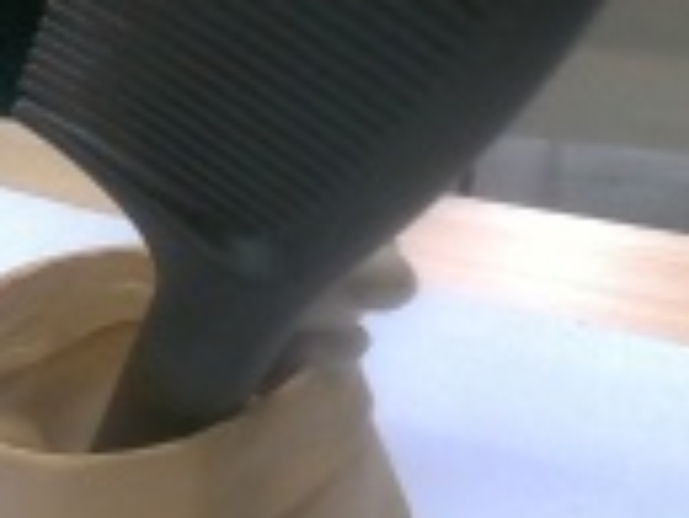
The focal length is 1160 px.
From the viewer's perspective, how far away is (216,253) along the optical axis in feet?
0.444

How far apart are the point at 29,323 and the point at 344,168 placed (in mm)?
111

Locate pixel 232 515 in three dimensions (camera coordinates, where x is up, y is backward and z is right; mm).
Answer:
(-36, -161, -16)

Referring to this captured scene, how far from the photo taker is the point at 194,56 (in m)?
0.120

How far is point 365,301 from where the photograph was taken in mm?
164

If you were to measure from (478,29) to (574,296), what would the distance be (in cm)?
27.5

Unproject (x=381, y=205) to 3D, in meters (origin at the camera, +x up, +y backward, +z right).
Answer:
(0.005, -0.123, 0.004)

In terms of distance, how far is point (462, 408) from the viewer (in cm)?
29.1

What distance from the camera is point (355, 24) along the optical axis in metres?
0.109

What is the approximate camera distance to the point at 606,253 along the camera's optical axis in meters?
0.397

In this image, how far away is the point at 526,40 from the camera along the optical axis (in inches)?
4.15

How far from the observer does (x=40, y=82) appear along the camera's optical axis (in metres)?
0.139

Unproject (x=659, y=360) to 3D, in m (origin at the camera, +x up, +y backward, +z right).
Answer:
(-0.027, -0.302, 0.082)

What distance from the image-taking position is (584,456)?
0.883ft
